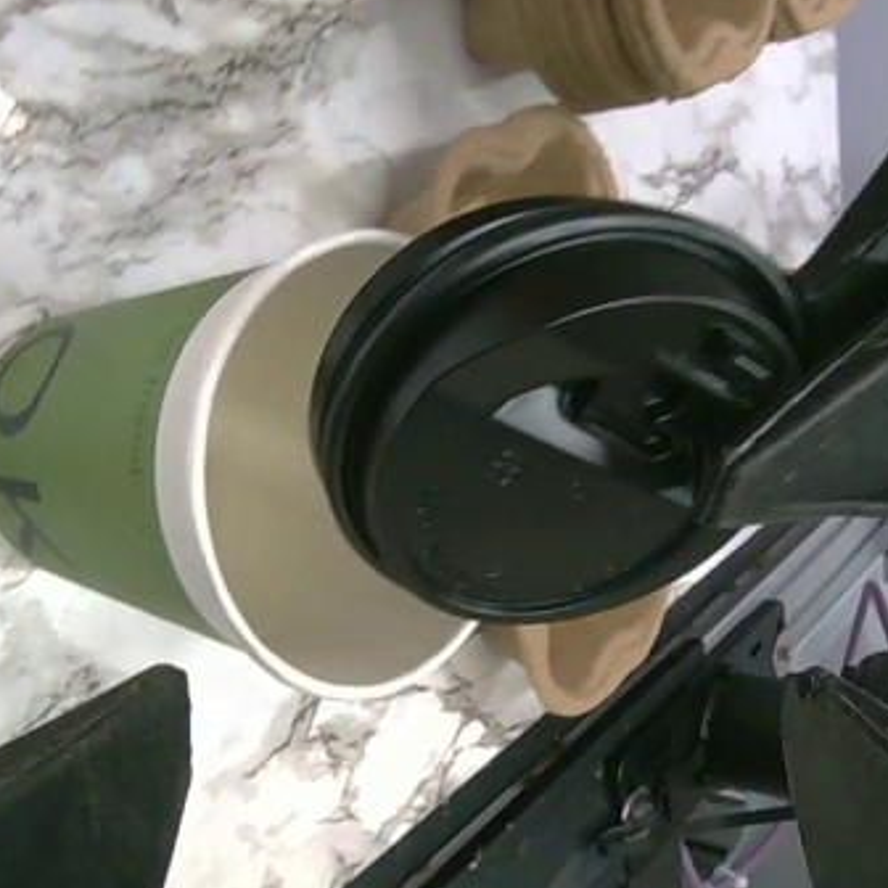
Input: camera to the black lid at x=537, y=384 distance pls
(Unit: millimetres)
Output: Close to 158mm.
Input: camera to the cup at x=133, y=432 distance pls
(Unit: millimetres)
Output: Close to 177mm.
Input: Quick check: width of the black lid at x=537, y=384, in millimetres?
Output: Roughly 67mm.
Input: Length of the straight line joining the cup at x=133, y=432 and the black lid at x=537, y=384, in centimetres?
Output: Close to 7.2cm.
